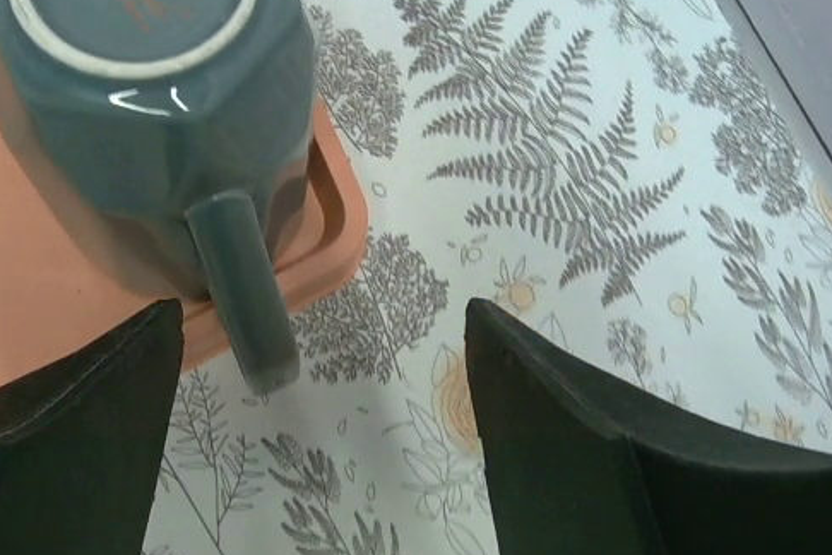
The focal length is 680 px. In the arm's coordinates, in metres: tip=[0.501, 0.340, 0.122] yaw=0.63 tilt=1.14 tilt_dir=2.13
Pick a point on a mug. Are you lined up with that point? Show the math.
Mug: pixel (141, 67)
Spot straight below the gripper: (284, 351)
Offset right in the image ≈ -0.037 m
Offset up in the image ≈ 0.039 m
Image right, in the arm's axes = (cos(yaw), sin(yaw)) = (cos(0.63), sin(0.63)) = (0.808, 0.589)
Image up, in the arm's axes = (-sin(yaw), cos(yaw)) = (-0.589, 0.808)
Move = offset right × image right + offset up × image up = -0.037 × (0.808, 0.589) + 0.039 × (-0.589, 0.808) = (-0.053, 0.010) m
Goal = tip + move = (0.501, 0.340) + (-0.053, 0.010) = (0.448, 0.350) m
Length of the move = √((-0.053)² + 0.010²) = 0.054 m
Lined up (within 0.02 m)? 0.054 ≥ 0.02, so no
